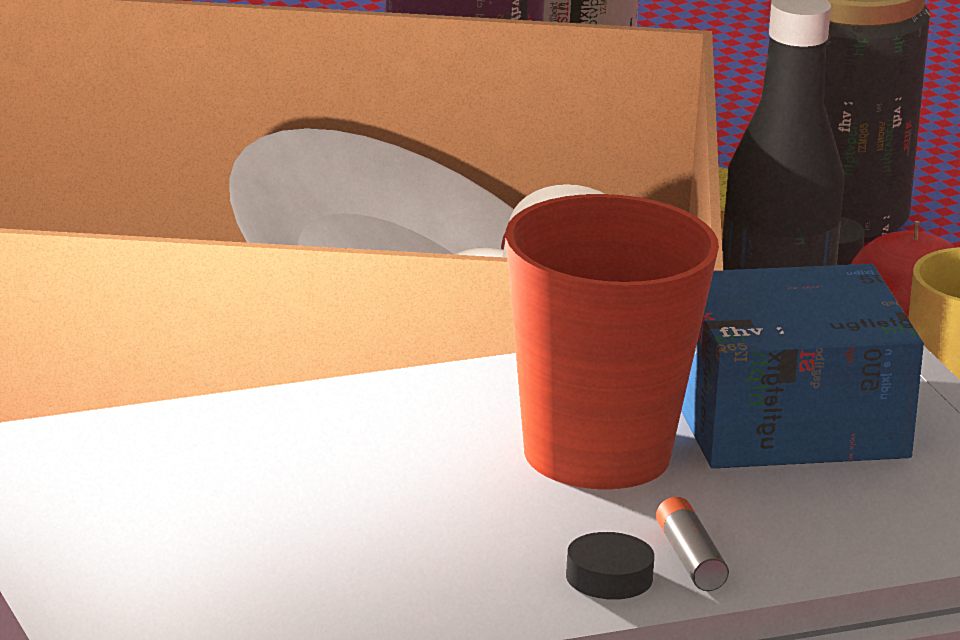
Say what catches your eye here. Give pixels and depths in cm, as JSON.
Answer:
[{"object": "cup", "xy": [605, 332], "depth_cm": 174.7}, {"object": "battery", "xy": [692, 544], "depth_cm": 172.4}]

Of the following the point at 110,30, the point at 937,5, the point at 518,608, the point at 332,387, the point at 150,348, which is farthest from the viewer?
the point at 937,5

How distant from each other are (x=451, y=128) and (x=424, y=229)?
9.1cm

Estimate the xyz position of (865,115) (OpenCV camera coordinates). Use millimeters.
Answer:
(216, -114, 2540)

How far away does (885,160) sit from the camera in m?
2.559

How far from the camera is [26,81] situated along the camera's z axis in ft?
7.968

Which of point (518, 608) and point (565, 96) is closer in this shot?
point (518, 608)

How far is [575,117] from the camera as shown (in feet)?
7.968

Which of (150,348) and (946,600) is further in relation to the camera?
(150,348)

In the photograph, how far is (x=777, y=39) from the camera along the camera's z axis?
2.286m

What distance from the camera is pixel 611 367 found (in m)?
1.756

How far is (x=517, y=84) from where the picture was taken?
7.944 feet

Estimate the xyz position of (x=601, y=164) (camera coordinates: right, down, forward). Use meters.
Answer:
(0.065, -0.084, 2.440)

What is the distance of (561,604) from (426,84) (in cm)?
75.7

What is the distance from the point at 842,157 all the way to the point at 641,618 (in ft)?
2.914

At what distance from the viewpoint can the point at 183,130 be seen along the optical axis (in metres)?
2.439

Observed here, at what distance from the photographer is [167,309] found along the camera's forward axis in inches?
84.92

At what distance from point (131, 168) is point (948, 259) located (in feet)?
1.474
